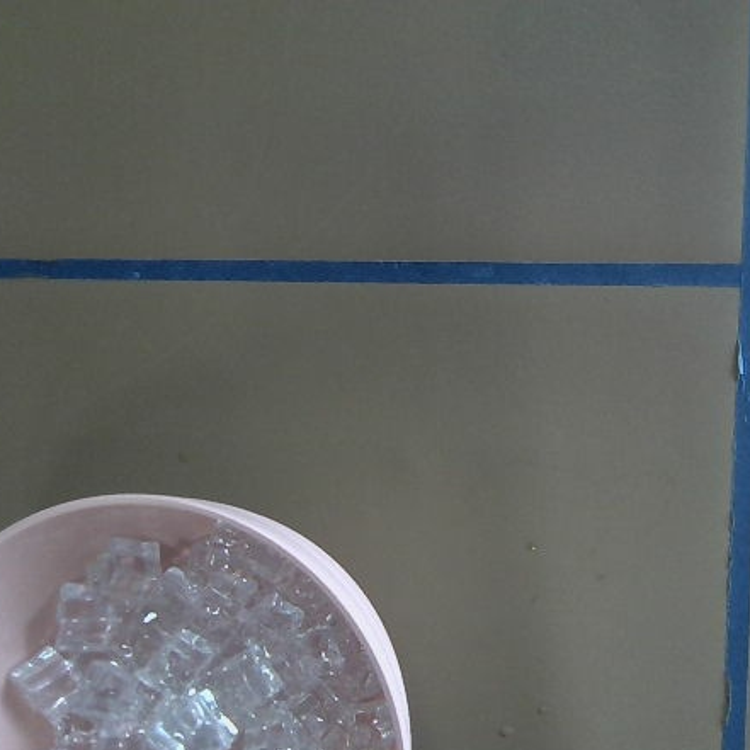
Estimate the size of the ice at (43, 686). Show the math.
True size ≈ 2.6 cm
Edges: (28, 702), (69, 661)
Size in pixels = √((69 − 28)² + (702 − 661)²) = 58 px
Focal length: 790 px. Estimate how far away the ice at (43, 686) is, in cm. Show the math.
Depth = focal length × true size / size in pixels = 790 × 2.6 / 58 = 35.4 cm
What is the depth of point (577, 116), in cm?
35.8
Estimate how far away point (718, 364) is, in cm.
35.7
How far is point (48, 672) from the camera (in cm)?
34.5
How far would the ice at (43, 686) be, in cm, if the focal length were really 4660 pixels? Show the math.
Depth = focal length × true size / size in pixels = 4660 × 2.6 / 58 = 208.9 cm
